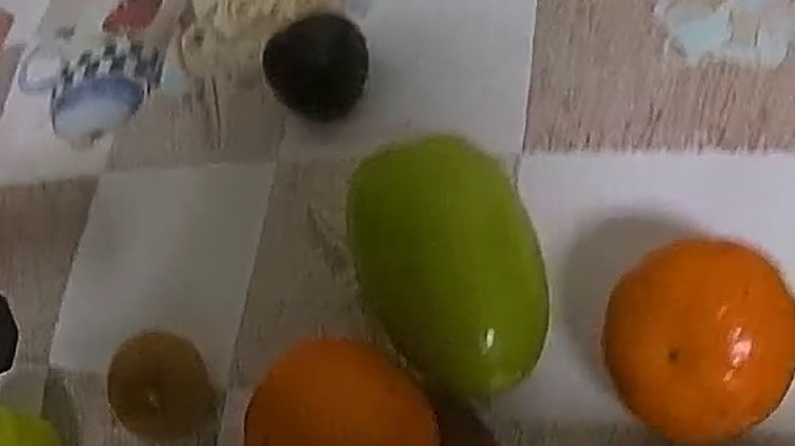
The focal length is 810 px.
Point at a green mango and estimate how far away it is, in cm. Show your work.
Pixel: (444, 243)
Opposite edges: (415, 140), (483, 397)
Apparent size = √((483 − 415)² + (397 − 140)²) = 266 px
Physical size ≈ 5.1 cm
Depth = focal length × physical size ÷ apparent size = 810 × 5.1 ÷ 266 = 15.5 cm
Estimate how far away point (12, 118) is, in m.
0.253
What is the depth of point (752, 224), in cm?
16.3
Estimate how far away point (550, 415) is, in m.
0.163
